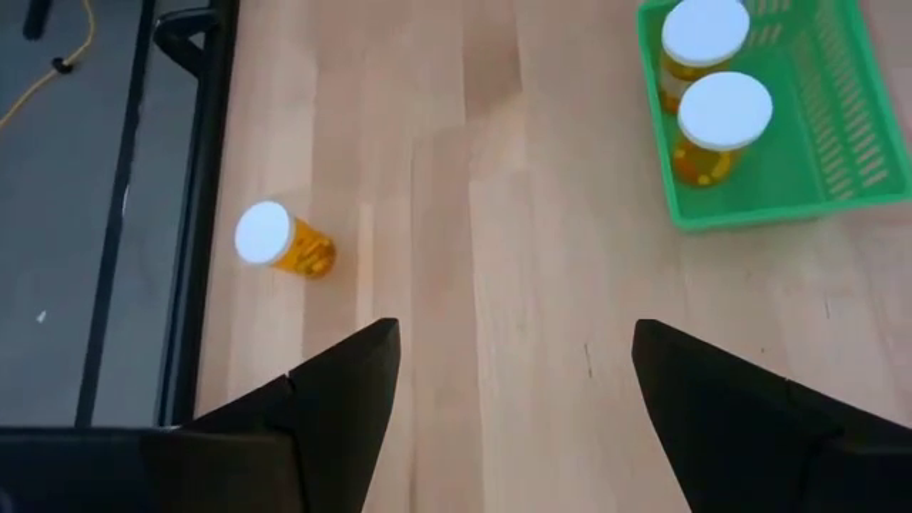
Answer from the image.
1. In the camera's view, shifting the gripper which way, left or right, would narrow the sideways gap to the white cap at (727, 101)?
Right.
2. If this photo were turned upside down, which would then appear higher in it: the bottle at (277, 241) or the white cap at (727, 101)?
The bottle.
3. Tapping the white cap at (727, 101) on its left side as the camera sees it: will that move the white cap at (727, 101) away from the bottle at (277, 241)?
Yes.
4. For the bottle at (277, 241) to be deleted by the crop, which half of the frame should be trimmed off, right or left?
Left.
